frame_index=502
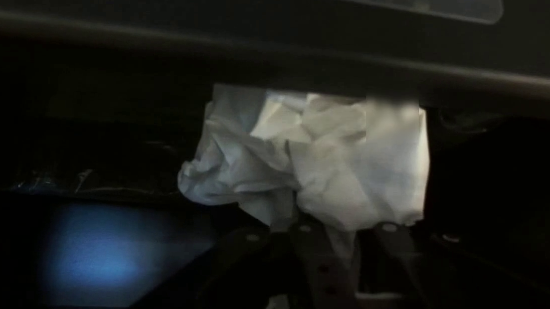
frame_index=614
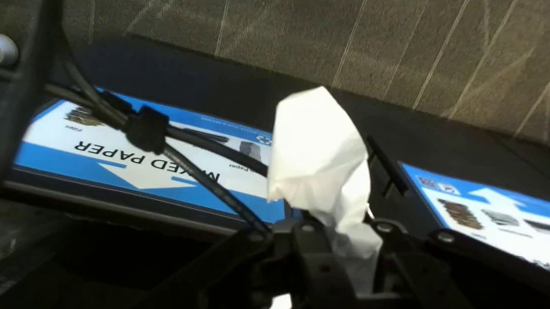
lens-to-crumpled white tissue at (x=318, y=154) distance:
5.3 inches.
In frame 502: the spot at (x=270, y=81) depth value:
3.6 inches.
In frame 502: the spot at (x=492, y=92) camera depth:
3.8 inches.
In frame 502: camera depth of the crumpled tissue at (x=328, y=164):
5.0 inches.
